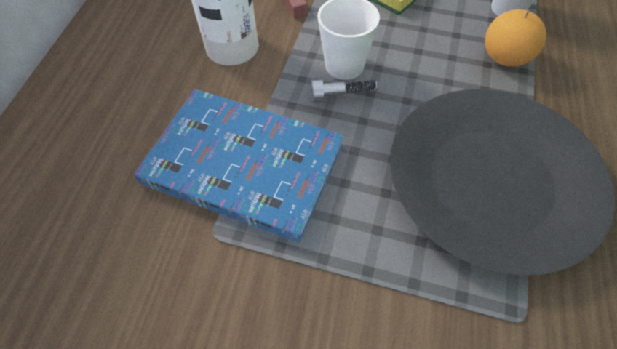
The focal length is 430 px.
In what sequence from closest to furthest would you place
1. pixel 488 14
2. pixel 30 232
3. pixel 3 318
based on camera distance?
pixel 3 318 < pixel 30 232 < pixel 488 14

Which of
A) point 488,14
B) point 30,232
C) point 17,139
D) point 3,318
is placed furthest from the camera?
point 488,14

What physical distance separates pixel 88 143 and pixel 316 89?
0.955 ft

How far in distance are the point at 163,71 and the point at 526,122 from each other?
1.571ft

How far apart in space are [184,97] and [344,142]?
22.3 cm

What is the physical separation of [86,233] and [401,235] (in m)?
0.343

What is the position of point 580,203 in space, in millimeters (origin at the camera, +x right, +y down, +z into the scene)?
(295, 31, 469)

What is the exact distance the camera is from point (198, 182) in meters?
0.481

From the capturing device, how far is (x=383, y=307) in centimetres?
43.0

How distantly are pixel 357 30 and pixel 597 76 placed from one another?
1.085 ft

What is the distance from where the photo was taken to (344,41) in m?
0.516

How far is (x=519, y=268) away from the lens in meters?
0.422

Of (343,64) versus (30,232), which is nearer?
(30,232)

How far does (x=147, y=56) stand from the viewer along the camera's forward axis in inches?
24.34

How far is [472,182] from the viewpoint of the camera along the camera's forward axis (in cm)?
49.4

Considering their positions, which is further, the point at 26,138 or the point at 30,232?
the point at 26,138

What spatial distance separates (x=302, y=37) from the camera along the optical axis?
0.630 m

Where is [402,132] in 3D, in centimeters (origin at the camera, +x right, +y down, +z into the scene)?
(11.1, -4.9, 50.9)

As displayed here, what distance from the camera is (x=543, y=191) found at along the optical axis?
0.487 m

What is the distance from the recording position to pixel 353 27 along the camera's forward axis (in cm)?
57.7

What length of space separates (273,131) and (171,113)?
0.148 m

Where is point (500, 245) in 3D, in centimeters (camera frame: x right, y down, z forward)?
(19.8, 7.3, 44.9)
